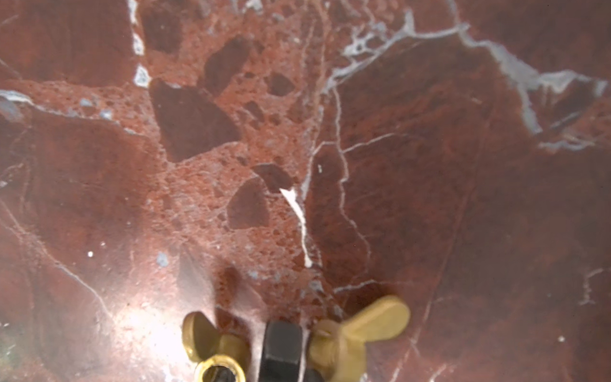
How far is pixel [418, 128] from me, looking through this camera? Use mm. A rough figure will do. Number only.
108

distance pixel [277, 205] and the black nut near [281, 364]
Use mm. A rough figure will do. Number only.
46

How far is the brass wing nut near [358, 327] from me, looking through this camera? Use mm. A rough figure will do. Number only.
107

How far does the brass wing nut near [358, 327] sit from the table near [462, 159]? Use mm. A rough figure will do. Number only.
60

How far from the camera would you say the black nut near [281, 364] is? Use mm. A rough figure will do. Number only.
95

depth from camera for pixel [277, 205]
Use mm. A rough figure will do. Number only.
109

